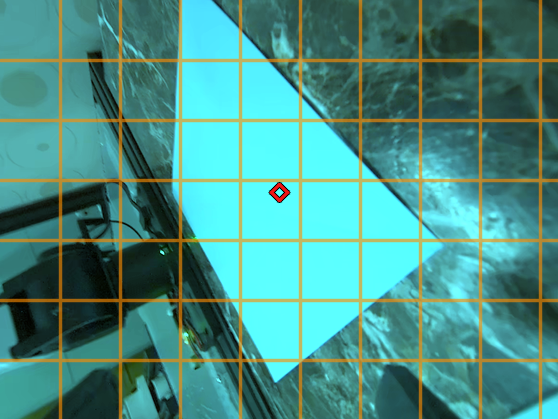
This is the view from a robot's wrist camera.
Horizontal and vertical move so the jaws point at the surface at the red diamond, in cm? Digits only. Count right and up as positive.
1.5, 1.5
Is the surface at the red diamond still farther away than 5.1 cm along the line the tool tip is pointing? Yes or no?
yes
